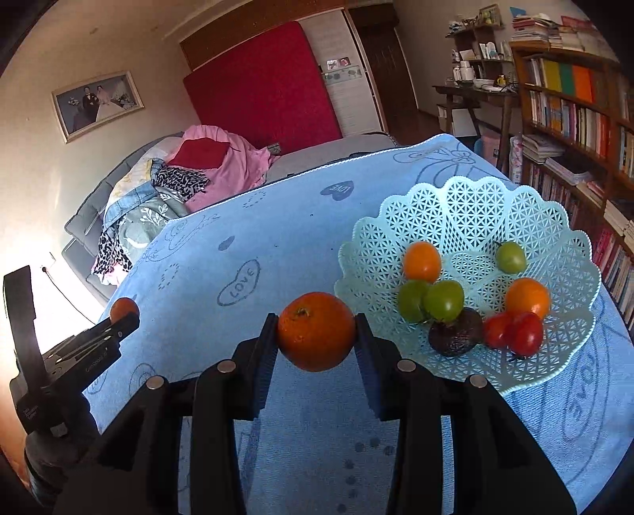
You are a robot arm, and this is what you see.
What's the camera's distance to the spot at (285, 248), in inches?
13.1 inches.

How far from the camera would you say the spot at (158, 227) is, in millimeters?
951 millimeters.

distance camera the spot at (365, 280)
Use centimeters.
19.8 centimeters.

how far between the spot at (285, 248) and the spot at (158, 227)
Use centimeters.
92.5 centimeters.

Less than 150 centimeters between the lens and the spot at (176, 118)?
Nope.

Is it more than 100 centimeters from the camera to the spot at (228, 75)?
Yep.

